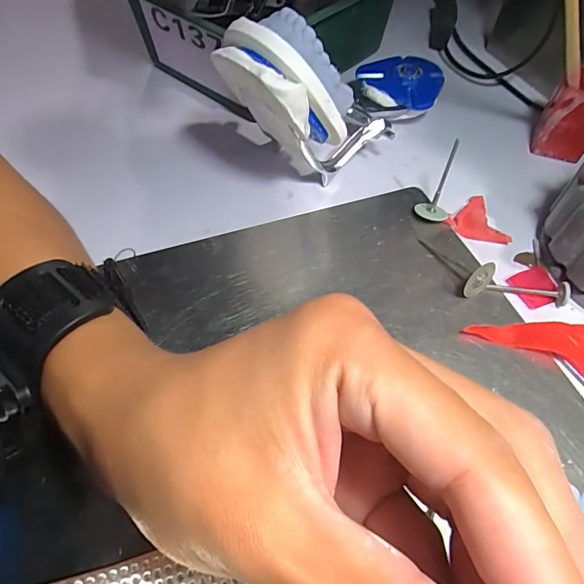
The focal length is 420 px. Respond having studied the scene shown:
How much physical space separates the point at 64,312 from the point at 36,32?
1123mm

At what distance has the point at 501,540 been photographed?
7.7cm

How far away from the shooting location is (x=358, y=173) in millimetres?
288

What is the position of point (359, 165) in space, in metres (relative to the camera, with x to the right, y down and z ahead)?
(0.047, -0.088, 0.293)

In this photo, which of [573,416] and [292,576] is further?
[573,416]

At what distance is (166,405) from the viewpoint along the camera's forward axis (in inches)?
4.51

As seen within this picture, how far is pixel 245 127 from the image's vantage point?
0.313 meters

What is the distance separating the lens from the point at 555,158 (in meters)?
0.294

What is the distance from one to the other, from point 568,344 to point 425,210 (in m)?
0.107

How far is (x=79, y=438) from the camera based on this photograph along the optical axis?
0.416 feet

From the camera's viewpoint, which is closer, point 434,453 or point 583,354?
point 434,453

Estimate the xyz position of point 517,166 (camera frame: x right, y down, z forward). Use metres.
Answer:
(0.158, -0.088, 0.295)

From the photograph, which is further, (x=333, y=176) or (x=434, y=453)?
(x=333, y=176)

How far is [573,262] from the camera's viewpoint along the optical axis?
222 millimetres

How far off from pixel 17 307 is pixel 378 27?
34.1 centimetres

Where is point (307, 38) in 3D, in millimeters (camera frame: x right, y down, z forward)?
(8, -120, 199)

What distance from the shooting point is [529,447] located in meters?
0.100

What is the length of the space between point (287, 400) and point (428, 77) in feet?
0.952

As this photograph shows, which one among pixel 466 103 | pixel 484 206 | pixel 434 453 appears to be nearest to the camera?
pixel 434 453

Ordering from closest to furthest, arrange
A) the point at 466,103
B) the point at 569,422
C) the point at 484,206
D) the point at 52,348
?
the point at 52,348, the point at 569,422, the point at 484,206, the point at 466,103

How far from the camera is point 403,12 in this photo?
417mm

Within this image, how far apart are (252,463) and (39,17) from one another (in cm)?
117.9

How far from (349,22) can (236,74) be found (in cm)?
15.3
